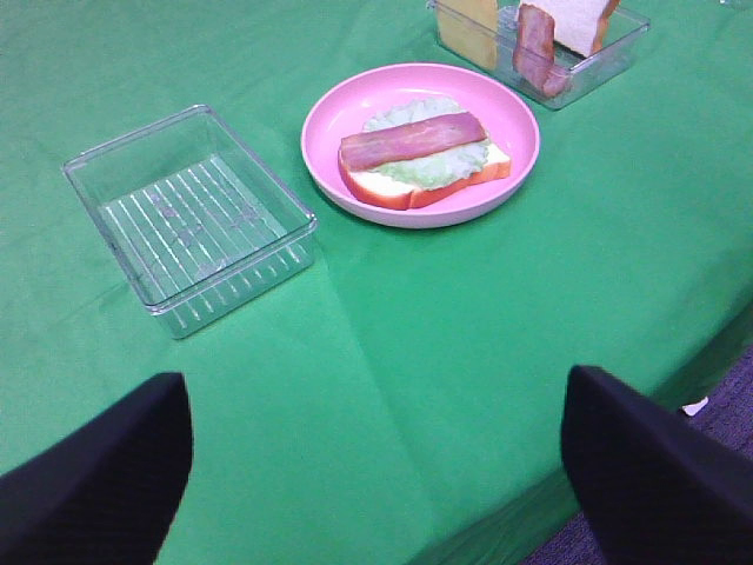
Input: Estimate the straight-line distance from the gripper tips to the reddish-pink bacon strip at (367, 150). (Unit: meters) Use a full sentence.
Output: The separation between the fingertips and the reddish-pink bacon strip at (367, 150) measures 0.407 m.
